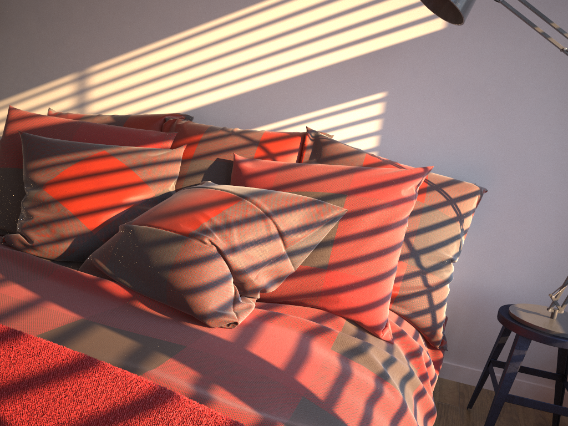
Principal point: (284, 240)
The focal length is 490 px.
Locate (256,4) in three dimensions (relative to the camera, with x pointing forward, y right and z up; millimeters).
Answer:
(2217, -124, 1062)

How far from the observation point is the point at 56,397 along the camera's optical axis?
73cm

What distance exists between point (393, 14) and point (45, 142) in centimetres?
148

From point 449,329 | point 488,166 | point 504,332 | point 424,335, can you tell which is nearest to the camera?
point 424,335

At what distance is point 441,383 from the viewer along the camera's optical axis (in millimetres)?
2196

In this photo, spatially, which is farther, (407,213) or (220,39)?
(220,39)

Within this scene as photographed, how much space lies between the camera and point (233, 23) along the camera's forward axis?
7.43 ft

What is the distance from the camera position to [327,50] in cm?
215

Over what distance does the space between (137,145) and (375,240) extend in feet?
3.60

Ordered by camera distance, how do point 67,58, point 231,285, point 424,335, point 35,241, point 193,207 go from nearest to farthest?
point 231,285 → point 193,207 → point 35,241 → point 424,335 → point 67,58

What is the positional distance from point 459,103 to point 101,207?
1468 mm

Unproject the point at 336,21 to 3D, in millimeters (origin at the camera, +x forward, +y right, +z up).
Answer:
(2122, 229, 945)

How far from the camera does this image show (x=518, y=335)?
1.63m

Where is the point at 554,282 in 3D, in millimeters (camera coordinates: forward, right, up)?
(2039, 1122, -177)

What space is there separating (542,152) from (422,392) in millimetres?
1158

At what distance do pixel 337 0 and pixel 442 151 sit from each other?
0.79 meters

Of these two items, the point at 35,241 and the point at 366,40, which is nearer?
the point at 35,241

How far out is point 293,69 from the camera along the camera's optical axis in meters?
2.22

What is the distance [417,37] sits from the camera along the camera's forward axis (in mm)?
2035

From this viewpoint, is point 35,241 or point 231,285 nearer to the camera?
point 231,285

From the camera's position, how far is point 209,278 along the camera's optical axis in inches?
49.8

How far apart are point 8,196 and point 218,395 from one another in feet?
4.62

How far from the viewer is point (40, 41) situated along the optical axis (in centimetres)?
261
